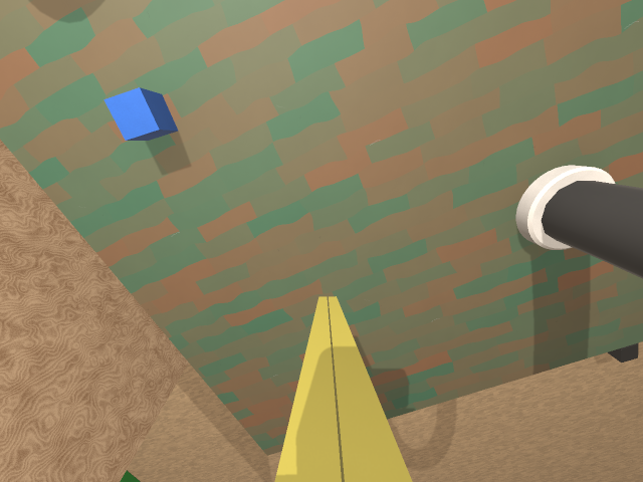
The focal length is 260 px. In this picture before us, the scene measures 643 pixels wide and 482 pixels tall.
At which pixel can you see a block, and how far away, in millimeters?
(141, 114), 216 millimeters

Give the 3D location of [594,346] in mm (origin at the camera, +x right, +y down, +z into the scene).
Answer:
(384, 149, 361)

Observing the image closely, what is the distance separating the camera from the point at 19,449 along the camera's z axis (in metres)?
0.42

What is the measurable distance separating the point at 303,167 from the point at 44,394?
2.134 ft

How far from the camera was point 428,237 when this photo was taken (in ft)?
0.97

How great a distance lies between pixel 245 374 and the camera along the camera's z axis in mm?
369

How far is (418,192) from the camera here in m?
0.28

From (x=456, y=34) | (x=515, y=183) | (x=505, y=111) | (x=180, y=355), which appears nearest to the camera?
(x=456, y=34)

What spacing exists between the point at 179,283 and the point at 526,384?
2221 millimetres

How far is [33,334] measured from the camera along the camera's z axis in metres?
0.49

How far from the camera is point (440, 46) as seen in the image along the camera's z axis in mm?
229

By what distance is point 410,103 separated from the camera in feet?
0.81

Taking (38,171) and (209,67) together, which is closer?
(209,67)

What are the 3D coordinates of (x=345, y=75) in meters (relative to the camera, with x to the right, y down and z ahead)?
(0.022, -0.152, 0.236)

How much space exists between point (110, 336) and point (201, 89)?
26.47 inches

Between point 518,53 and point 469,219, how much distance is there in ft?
0.51

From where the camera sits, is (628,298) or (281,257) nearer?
(281,257)

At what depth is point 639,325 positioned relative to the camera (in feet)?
1.14
